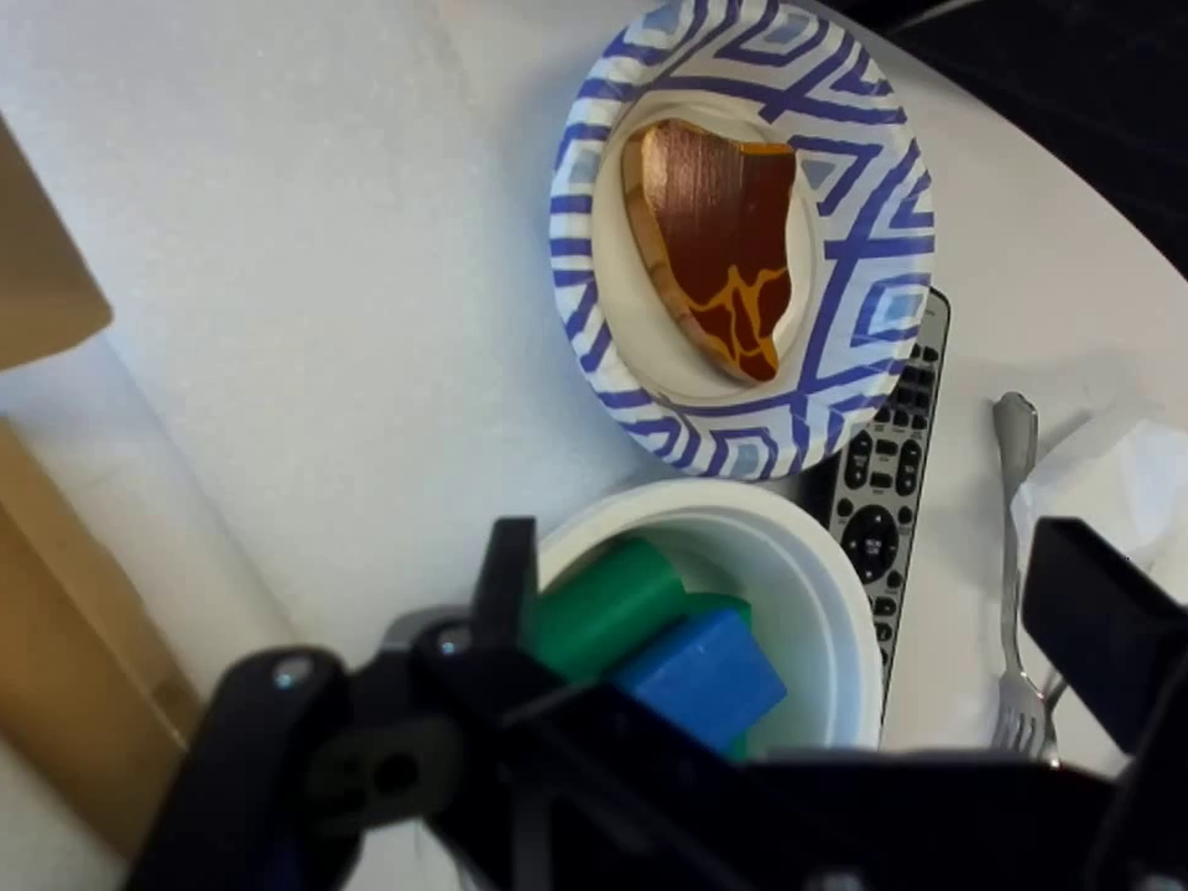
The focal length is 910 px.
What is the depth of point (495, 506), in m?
0.278
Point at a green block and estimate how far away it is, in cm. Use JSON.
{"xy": [608, 608], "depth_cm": 27.1}
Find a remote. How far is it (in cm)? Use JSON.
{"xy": [884, 538], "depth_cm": 35.3}
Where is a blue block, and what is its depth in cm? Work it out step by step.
Position in the image: (707, 678)
Edge pixels: (661, 634), (756, 723)
Size in pixels = sqrt((756 - 661)**2 + (723 - 634)**2) = 130 px
Real size ~ 3.7 cm
Depth = focal length * real size / size in pixels = 910 * 3.7 / 130 = 25.9 cm
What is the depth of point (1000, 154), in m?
0.396
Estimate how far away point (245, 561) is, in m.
0.245
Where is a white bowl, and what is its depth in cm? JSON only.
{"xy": [826, 595], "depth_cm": 29.3}
